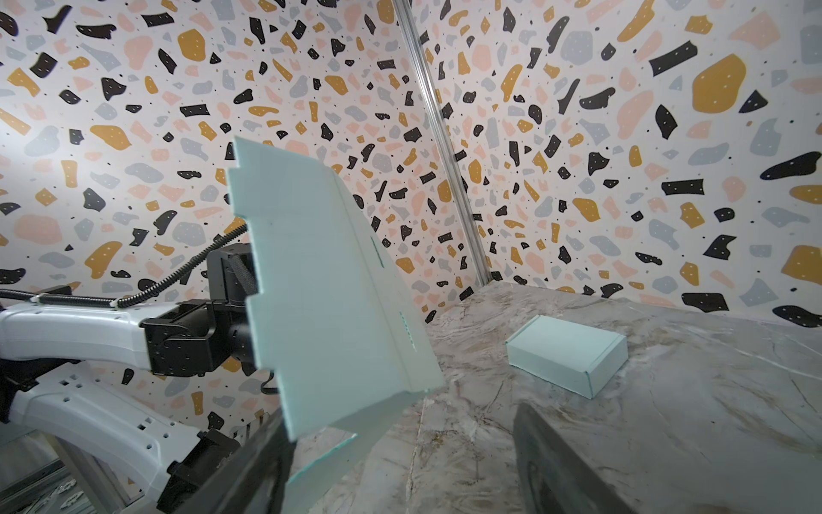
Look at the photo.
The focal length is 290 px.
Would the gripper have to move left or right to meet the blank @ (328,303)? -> Left!
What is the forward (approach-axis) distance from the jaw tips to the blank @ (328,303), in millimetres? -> Roughly 13 millimetres ahead of the tips.
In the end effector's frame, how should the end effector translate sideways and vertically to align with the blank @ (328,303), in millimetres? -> Move 23 millimetres to the left and 34 millimetres up.
